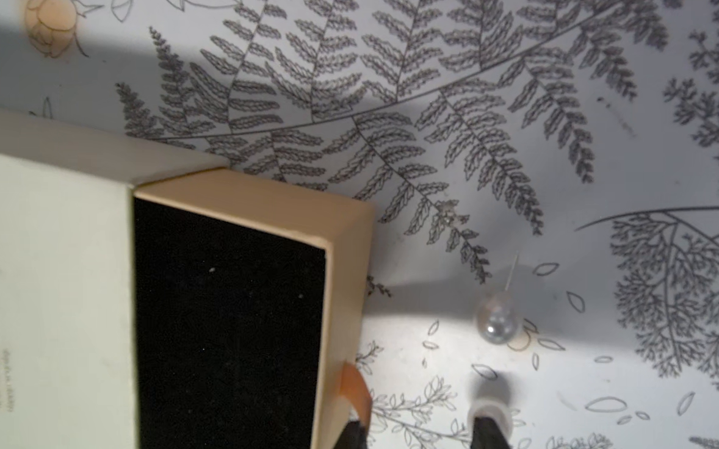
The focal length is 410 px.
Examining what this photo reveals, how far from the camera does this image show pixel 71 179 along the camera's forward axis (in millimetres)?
97

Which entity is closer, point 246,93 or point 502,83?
point 502,83

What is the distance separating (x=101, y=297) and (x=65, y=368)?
2.4 cm

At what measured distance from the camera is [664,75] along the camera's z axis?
87 millimetres

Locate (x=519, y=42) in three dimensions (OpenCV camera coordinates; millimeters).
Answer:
(40, -42, 95)

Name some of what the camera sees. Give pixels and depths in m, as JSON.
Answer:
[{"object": "drawer", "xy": [229, 334], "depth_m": 0.108}, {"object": "bench", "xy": [712, 411], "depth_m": 0.104}]

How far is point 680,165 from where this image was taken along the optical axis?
0.299ft

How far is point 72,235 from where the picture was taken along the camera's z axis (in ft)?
0.331

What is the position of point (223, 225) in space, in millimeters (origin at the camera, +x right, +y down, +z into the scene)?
(-30, 0, 99)

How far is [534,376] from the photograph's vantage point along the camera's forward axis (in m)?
0.117

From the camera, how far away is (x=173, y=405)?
0.119 meters

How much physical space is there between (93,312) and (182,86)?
0.060 meters

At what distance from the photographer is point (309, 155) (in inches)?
4.67

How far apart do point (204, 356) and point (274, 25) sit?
0.082 m

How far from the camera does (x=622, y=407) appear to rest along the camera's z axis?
0.111 m

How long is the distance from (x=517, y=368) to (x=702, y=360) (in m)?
0.049
